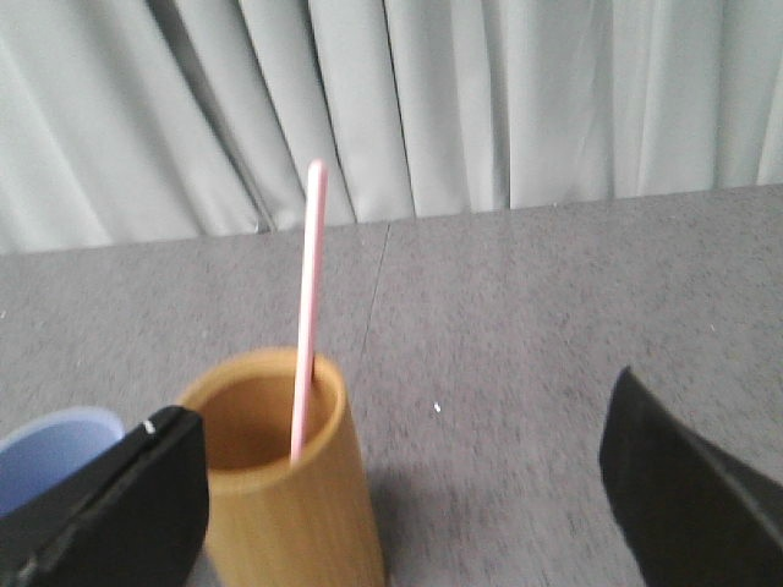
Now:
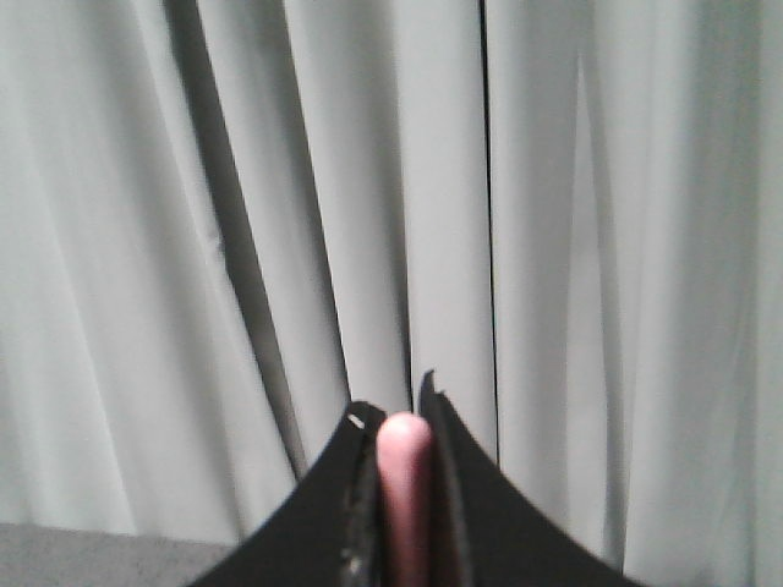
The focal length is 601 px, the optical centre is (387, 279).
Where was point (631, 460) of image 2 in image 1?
[510, 108]
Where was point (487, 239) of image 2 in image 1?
out of view
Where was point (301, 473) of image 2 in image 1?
[240, 167]
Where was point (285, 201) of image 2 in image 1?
out of view
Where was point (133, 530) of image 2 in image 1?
[109, 240]
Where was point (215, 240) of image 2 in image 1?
out of view
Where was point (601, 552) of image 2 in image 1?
[492, 193]
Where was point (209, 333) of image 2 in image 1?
[129, 49]
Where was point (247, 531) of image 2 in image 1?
[206, 228]
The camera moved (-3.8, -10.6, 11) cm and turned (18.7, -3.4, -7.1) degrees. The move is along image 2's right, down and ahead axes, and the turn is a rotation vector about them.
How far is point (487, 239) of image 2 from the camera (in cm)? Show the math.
Same point in image 1: out of view, so can't triangulate
Depth ~ 50.1 cm
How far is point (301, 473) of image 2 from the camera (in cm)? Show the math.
Same point in image 1: (240, 167)
Lens distortion: small
With the camera's turn undone = (240, 167) rotated by (-18.7, 3.4, 7.1) degrees = (281, 350)
Disparity in y = 350 - 473 = -123 px
Pixels from centre = 350 - 279 = 71 px
Depth = (focal length * move down - pixels from centre * move ahead) / disparity = (601 * (-10.6) - 71 * 11) / (-123) = (-6370.6 - 781) / (-123) = -7151.6 / (-123) = 58.1 cm
